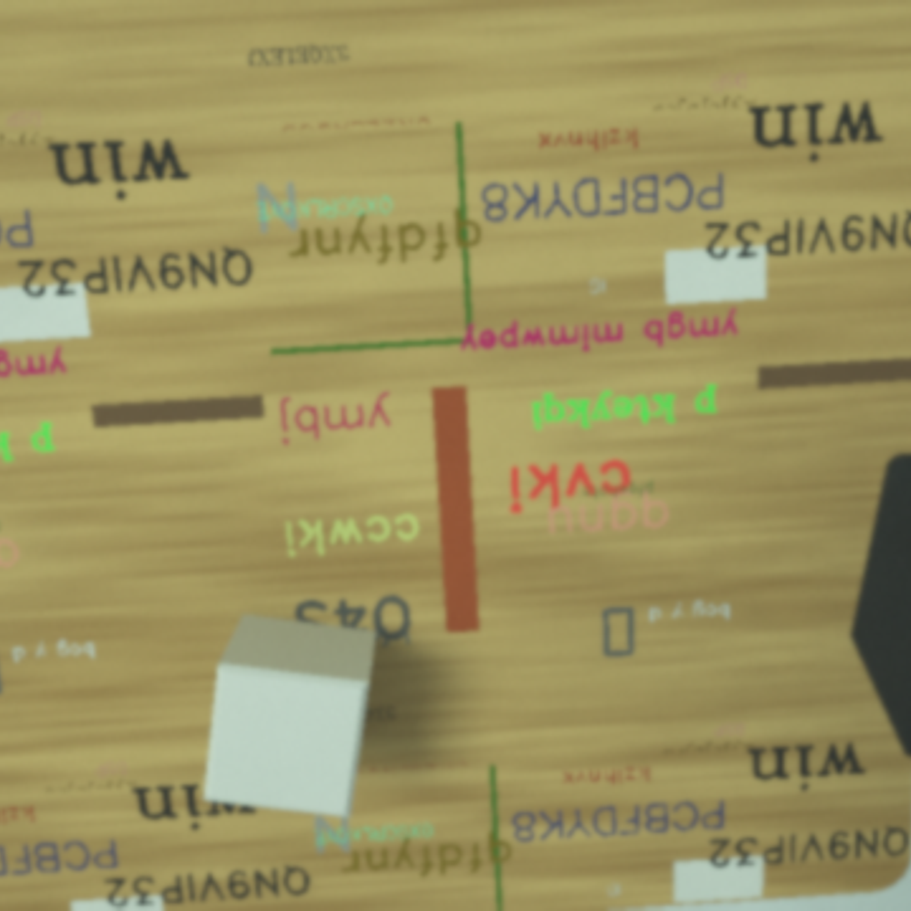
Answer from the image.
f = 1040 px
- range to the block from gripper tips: 6.6 inches
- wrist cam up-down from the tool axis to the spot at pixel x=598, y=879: down 8.1 inches
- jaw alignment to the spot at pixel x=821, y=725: right 4.2 inches and down 6.3 inches
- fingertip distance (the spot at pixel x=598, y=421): 7.3 inches
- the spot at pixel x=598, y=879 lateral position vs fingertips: right 1.8 inches
